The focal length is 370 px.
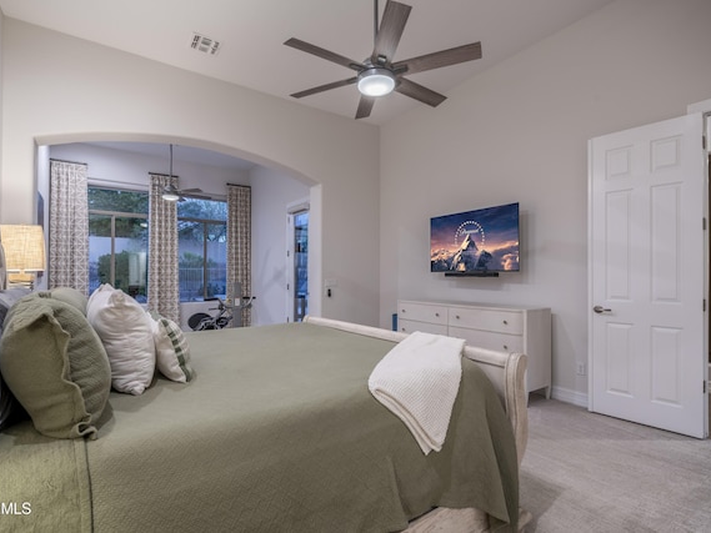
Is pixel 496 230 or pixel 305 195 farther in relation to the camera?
pixel 305 195

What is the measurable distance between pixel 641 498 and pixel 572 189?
249 cm

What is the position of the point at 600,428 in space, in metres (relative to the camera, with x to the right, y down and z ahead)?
(1.84, 1.22, 2.87)

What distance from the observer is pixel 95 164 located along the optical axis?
20.1 ft

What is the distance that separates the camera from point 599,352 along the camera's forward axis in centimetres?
318

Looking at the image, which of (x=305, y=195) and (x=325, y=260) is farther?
(x=305, y=195)

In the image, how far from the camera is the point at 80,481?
83cm

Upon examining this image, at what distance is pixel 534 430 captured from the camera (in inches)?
111

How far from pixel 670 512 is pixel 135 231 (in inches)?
302

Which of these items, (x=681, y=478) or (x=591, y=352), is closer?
(x=681, y=478)

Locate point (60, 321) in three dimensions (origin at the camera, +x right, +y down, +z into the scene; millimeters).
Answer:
(-826, 154, 1001)

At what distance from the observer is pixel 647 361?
2.92m

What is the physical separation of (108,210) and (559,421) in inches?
289

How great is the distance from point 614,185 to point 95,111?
4.61 m

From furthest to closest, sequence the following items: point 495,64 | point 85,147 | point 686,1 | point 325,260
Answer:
point 85,147
point 325,260
point 495,64
point 686,1

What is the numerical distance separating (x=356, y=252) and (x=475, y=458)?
3.86 m

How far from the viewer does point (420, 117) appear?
16.0 ft

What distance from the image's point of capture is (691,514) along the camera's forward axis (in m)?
1.86

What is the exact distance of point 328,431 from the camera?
122cm

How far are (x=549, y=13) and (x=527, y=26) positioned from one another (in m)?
0.20

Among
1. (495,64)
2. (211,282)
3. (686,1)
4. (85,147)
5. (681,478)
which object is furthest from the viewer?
(211,282)

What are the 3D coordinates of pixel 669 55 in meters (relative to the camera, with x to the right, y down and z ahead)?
(2.41, -1.63, 2.95)

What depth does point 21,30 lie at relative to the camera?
3055 millimetres
